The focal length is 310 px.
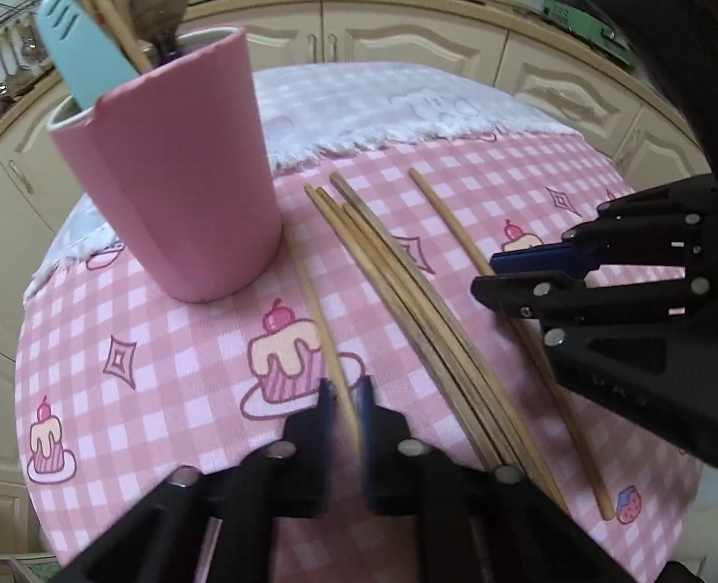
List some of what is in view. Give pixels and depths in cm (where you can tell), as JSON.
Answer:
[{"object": "metal spoon", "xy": [155, 4]}, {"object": "teal spatula", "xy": [79, 50]}, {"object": "pink utensil cup", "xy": [170, 171], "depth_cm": 8.0}, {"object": "counter", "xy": [26, 105]}]

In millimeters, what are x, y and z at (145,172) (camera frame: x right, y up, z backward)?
(-64, 37, -74)

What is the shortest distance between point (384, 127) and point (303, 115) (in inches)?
2.65

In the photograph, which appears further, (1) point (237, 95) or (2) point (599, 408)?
(2) point (599, 408)

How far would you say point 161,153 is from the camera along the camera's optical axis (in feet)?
0.239

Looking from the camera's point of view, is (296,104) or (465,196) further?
(296,104)

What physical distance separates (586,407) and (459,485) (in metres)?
0.109

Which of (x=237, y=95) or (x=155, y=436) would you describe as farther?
(x=155, y=436)

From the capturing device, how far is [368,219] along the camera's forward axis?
16.7 cm

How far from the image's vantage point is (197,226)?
4.05 inches

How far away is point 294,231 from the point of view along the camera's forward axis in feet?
0.544

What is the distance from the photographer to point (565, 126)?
10.45 inches

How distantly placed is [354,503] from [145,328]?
129mm

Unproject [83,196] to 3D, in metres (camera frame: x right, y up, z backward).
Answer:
(-0.238, 0.089, -0.186)

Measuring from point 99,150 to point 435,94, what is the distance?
292 mm

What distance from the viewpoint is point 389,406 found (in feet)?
0.399

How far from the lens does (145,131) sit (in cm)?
6.4

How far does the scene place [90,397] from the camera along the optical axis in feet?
0.361
